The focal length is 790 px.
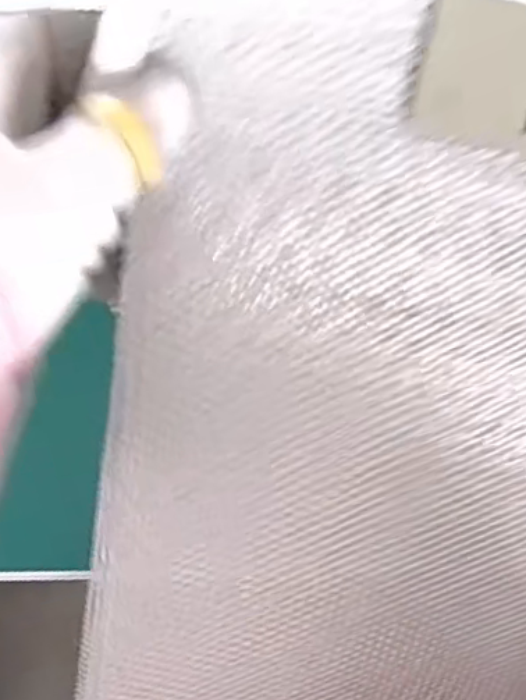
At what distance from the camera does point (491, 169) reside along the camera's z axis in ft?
0.924

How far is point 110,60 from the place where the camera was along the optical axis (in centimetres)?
24.1

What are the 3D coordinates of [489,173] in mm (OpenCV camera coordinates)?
(77, -57, 282)

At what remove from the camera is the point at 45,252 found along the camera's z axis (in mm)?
200

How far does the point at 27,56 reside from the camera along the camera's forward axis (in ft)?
0.761

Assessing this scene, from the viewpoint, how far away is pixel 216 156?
258mm

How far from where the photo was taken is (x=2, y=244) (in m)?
0.192

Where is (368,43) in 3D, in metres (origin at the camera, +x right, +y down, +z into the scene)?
(0.032, -0.088, 0.258)

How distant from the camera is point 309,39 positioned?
0.255 meters

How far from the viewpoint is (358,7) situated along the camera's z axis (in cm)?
25.4

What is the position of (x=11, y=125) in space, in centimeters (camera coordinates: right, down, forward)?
(-6.3, -5.4, 22.0)

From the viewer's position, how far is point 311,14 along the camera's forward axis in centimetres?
25.2
